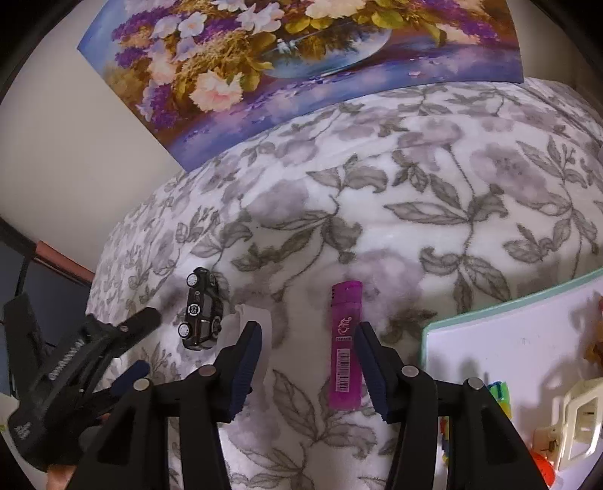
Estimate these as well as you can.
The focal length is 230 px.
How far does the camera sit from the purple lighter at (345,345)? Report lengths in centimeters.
12.9 centimeters

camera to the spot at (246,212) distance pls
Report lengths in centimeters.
20.8 centimeters

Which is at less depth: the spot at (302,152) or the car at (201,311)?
the car at (201,311)

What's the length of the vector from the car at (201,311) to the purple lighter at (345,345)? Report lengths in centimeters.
11.7 centimeters

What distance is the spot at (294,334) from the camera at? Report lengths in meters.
0.157 meters

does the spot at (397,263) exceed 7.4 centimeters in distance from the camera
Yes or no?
yes

